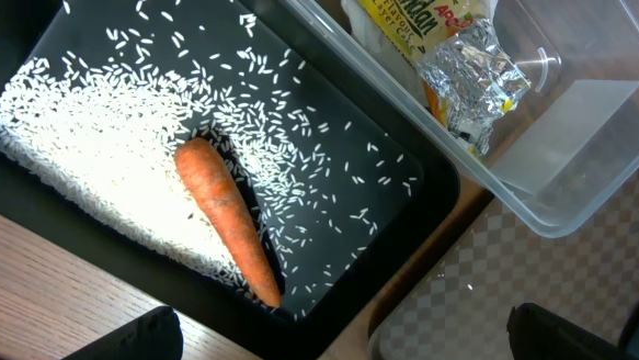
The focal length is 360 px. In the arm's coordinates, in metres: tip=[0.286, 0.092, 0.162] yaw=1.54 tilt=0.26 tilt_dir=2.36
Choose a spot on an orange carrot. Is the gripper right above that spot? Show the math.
Orange carrot: at (202, 169)
Spot straight below the gripper: (299, 182)
Offset right in the image ≈ -0.061 m
Offset up in the image ≈ 0.016 m
Image right, in the arm's axes = (cos(yaw), sin(yaw)) = (cos(1.54), sin(1.54)) = (0.031, 1.000)
Image up, in the arm's axes = (-sin(yaw), cos(yaw)) = (-1.000, 0.031)
Move = offset right · image right + offset up · image up = -0.061 · (0.031, 1.000) + 0.016 · (-1.000, 0.031) = (-0.018, -0.061) m
Goal = tip + move = (0.286, 0.092) + (-0.018, -0.061) = (0.268, 0.031) m
Distance to move = √((-0.018)² + (-0.061)²) = 0.064 m
Lined up (within 0.02 m)? 0.064 ≥ 0.02, so no
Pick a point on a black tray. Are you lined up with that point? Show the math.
Black tray: at (289, 341)
Spot straight below the gripper: (299, 182)
Offset right in the image ≈ -0.010 m
Offset up in the image ≈ -0.128 m
Image right, in the arm's axes = (cos(yaw), sin(yaw)) = (cos(1.54), sin(1.54)) = (0.031, 1.000)
Image up, in the arm's axes = (-sin(yaw), cos(yaw)) = (-1.000, 0.031)
Move = offset right · image right + offset up · image up = -0.010 · (0.031, 1.000) + (-0.128) · (-1.000, 0.031) = (0.128, -0.014) m
Goal = tip + move = (0.286, 0.092) + (0.128, -0.014) = (0.414, 0.078) m
Distance to move = √(0.128² + (-0.014)²) = 0.129 m
Lined up (within 0.02 m)? 0.129 ≥ 0.02, so no
